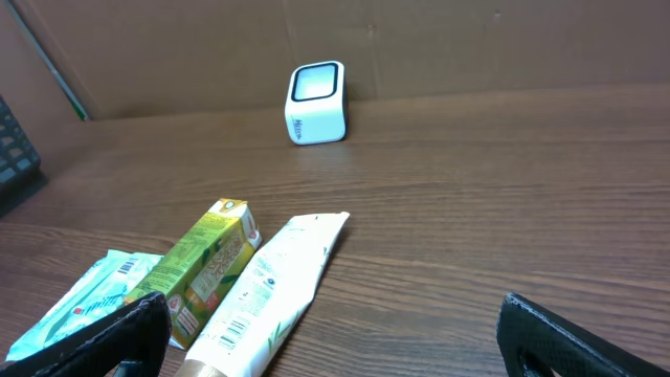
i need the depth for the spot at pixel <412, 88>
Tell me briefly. About 60.5 cm from the camera.
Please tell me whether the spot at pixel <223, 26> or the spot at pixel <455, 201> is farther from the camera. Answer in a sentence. It's the spot at pixel <223, 26>.
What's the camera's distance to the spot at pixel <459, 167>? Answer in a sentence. I'd say 41.4 cm.
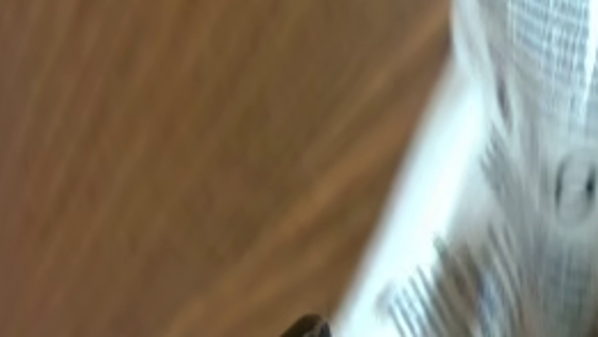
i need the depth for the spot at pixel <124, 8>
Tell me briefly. About 20.5 cm from the camera.
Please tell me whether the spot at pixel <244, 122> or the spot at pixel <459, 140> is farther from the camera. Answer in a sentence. It's the spot at pixel <244, 122>.
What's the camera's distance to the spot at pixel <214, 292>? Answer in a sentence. I'd say 21.8 cm.
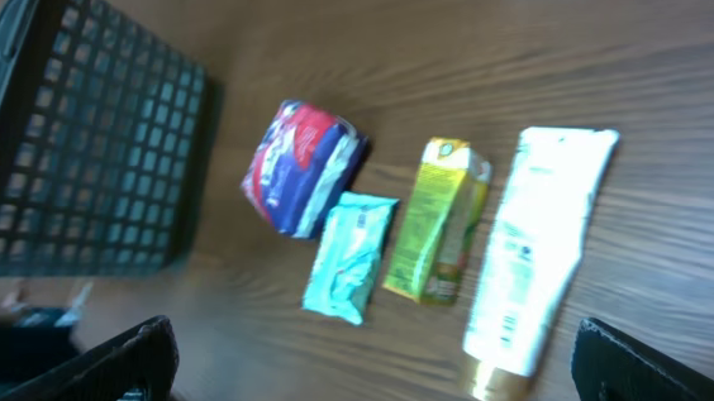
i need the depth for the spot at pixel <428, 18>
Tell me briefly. About 45.5 cm from the camera.
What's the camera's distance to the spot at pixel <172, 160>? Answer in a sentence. I'd say 63.1 cm.
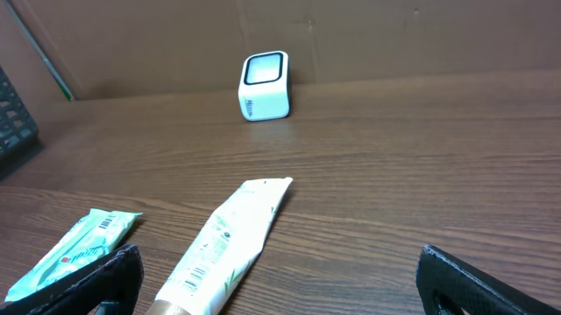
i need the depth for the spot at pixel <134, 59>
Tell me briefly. About 75.9 cm from the camera.
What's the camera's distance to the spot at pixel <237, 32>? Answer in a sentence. I'd say 62.4 cm.
